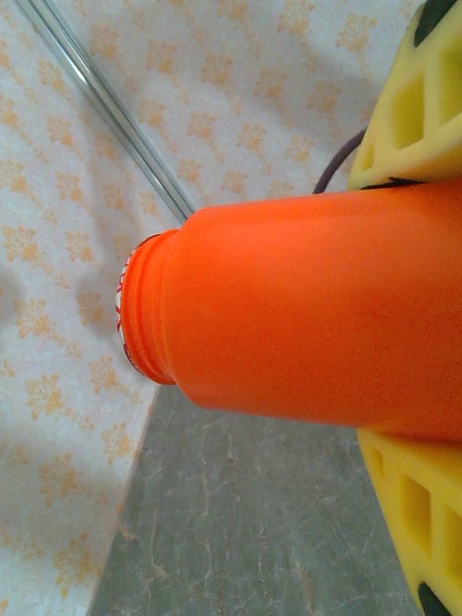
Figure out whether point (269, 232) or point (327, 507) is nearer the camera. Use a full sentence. Comparing how far point (327, 507) and point (269, 232) are from the camera, the nearer is point (269, 232).
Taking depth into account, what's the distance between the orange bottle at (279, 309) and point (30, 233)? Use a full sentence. From the orange bottle at (279, 309) to point (30, 233) it is 50.9 cm.
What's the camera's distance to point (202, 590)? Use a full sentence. The camera is separated from point (202, 590) by 36.4 cm.
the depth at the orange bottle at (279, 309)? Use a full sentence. The distance from the camera to the orange bottle at (279, 309) is 6.7 cm.
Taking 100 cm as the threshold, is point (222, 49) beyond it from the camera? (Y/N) N
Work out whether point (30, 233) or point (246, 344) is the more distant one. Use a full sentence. Of point (30, 233) and point (246, 344), the more distant from the viewpoint is point (30, 233).
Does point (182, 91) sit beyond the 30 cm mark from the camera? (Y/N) Y
